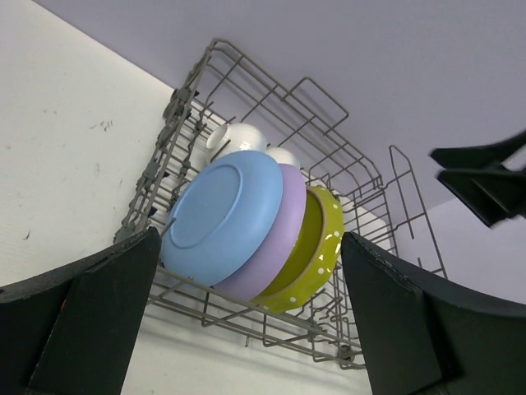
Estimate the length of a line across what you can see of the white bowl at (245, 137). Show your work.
True span ≈ 9.8 cm
Edges: (206, 144), (262, 134)
Span in the image = √((262 - 206)² + (144 - 134)²) = 57 px
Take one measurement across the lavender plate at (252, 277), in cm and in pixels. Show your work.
True span ≈ 15.6 cm
Edges: (237, 297), (302, 176)
Span in the image = √((302 - 237)² + (297 - 176)²) = 137 px
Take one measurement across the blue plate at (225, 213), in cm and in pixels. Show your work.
True span ≈ 17.1 cm
Edges: (187, 276), (260, 152)
Span in the image = √((260 - 187)² + (276 - 152)²) = 144 px
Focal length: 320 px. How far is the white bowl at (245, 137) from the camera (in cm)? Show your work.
Distance = focal length · true span / span in the image = 320 · 9.8 / 57 = 55.0 cm
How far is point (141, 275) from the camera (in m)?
0.130
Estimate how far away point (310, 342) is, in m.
0.578
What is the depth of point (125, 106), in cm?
55.6
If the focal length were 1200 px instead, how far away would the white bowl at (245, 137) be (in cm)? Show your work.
Distance = focal length · true span / span in the image = 1200 · 9.8 / 57 = 206.3 cm
